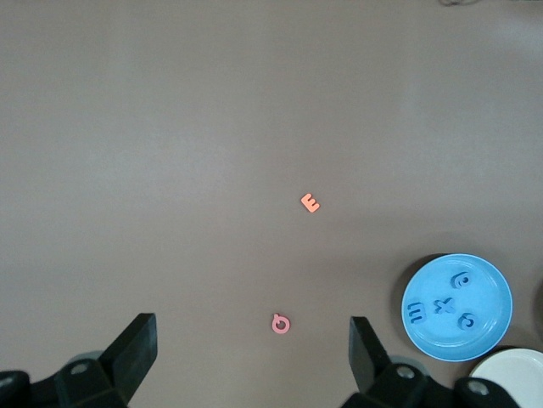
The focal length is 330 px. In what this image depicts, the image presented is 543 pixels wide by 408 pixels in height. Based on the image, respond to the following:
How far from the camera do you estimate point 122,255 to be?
0.611 m

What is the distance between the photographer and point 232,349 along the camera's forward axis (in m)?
0.621

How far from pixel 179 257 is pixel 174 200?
0.348 feet

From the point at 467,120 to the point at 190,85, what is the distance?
0.504 metres

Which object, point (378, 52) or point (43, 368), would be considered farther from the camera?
point (43, 368)

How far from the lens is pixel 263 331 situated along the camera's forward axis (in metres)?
0.618

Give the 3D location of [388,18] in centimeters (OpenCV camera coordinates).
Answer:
(20.3, -33.6, 58.0)

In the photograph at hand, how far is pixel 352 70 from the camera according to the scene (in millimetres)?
586

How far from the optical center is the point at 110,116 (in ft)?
1.953

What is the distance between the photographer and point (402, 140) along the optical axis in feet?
1.946

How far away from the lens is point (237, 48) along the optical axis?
1.922 ft

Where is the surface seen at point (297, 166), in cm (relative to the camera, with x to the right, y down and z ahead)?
(4.2, -7.5, 59.8)

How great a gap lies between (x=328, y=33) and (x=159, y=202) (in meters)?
0.431

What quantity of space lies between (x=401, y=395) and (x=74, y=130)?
26.54 inches

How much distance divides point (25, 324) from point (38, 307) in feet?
0.140

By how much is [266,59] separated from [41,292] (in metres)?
0.603

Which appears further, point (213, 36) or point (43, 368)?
point (43, 368)

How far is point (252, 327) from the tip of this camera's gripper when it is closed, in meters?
0.483

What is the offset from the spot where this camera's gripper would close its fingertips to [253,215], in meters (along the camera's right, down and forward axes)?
(-0.028, -0.048, 0.440)

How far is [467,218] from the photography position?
60.1cm

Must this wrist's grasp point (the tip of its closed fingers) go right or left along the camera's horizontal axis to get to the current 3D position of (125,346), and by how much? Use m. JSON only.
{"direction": "left", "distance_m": 0.044}

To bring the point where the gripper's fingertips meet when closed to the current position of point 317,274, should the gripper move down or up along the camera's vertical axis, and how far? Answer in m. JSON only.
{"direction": "down", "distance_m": 0.062}

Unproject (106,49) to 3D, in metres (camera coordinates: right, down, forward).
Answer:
(-0.302, -0.284, 0.588)

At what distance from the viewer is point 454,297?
0.603m
